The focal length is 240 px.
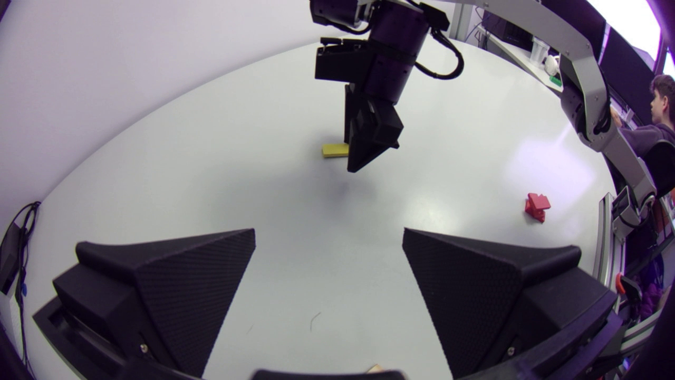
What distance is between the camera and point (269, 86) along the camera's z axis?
1.558 ft

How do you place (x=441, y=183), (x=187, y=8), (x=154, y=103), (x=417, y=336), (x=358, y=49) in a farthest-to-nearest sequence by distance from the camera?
(x=154, y=103)
(x=187, y=8)
(x=441, y=183)
(x=358, y=49)
(x=417, y=336)

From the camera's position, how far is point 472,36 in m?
1.16

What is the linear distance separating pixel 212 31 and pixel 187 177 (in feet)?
1.25

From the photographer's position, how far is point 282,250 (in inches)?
9.83

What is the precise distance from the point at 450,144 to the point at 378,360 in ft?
1.08

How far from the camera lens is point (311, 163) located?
1.092ft

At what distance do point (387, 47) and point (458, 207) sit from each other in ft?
0.71

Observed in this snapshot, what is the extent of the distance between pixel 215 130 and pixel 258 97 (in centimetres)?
11.4

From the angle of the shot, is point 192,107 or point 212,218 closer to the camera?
point 212,218

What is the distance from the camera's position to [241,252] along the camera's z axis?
0.303 ft

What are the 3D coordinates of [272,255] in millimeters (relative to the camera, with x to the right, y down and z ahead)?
(-59, 90, 246)

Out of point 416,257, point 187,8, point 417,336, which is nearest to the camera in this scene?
point 416,257

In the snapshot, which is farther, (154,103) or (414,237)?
(154,103)

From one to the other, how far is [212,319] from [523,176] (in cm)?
45.3

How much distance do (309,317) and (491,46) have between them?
1.63m

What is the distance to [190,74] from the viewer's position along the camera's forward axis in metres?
0.49

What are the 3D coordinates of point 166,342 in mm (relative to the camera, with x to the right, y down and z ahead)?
(-44, 46, 41)

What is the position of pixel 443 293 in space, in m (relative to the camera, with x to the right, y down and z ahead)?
(0.042, 0.044, 0.072)

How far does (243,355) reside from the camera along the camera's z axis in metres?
0.17

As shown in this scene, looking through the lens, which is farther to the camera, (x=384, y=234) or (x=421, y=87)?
(x=421, y=87)

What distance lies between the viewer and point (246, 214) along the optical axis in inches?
11.03

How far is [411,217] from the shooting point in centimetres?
27.4
